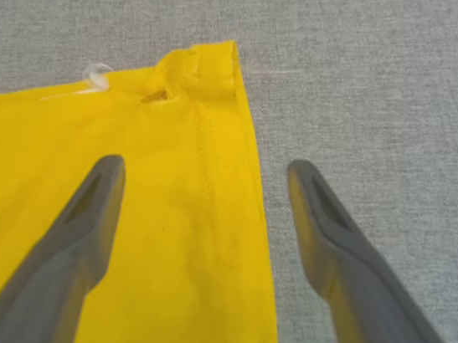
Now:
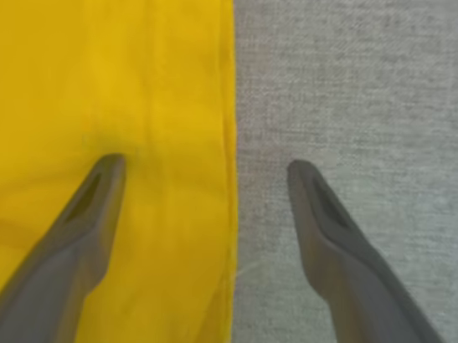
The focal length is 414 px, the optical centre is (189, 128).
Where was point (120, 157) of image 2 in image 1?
moved
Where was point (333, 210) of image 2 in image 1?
on the gripper
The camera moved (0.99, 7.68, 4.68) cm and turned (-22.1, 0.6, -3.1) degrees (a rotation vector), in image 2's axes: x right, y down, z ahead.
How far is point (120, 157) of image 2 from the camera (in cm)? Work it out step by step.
Same point in image 1: it moved, so can't triangulate
Depth ≈ 10.1 cm
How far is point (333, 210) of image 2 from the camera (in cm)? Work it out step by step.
Same point in image 1: it moves with the camera, so can't triangulate
Depth ≈ 8.6 cm
